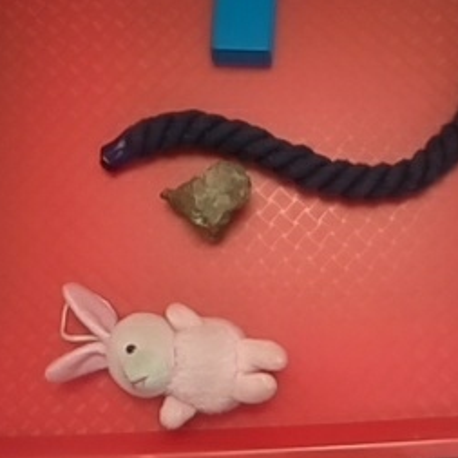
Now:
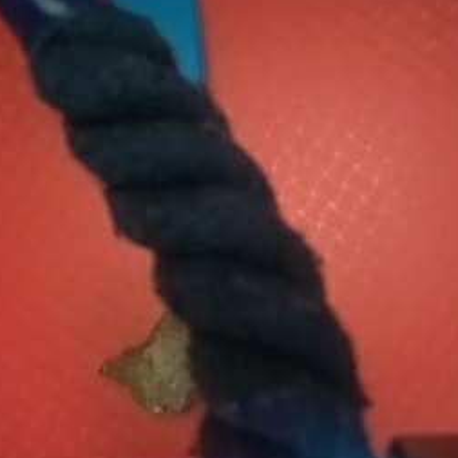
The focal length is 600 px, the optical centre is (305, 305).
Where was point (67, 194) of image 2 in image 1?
[159, 78]
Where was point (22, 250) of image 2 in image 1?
[117, 112]
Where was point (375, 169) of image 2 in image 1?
[385, 97]
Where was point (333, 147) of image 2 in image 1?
[357, 77]
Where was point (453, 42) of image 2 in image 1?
[453, 20]
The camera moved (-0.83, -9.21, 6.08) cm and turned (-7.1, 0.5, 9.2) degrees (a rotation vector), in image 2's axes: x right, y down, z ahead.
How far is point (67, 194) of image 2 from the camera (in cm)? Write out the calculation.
Same point in image 1: (159, 78)
Lens distortion: small
Corrected for the turn = (159, 78) rotated by (7.1, -0.5, -9.2) degrees = (103, 17)
Disparity in y = 17 - 194 = -177 px
Pixels from centre = 17 - 305 = -288 px
Depth = (focal length * move down - pixels from centre * move ahead) / disparity = (600 * (-9.21) - (-288) * 6.08) / (-177) = (-5526 - (-1751.04)) / (-177) = -3774.96 / (-177) = 21.3 cm
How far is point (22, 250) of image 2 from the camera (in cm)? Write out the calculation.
Same point in image 1: (117, 112)
Lens distortion: too large to triangulate
Depth ≈ 21.2 cm
